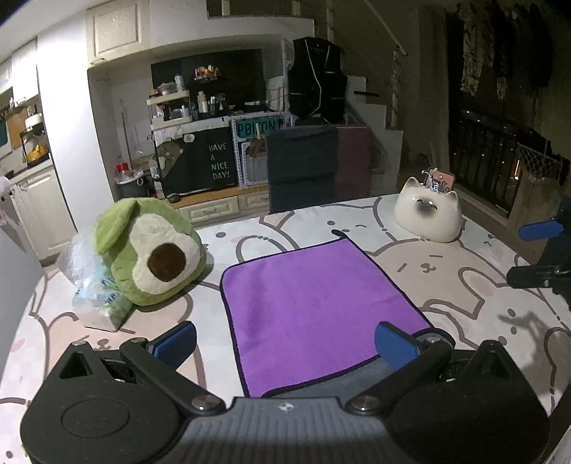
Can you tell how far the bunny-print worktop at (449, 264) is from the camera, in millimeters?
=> around 493 mm
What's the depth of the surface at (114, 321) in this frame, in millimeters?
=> around 365 mm
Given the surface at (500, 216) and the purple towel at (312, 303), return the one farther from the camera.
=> the surface at (500, 216)
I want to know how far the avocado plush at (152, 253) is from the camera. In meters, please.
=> around 0.407 m
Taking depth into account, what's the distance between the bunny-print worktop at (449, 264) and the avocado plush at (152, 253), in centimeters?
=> around 57.2 cm
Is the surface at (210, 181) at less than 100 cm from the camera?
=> nope
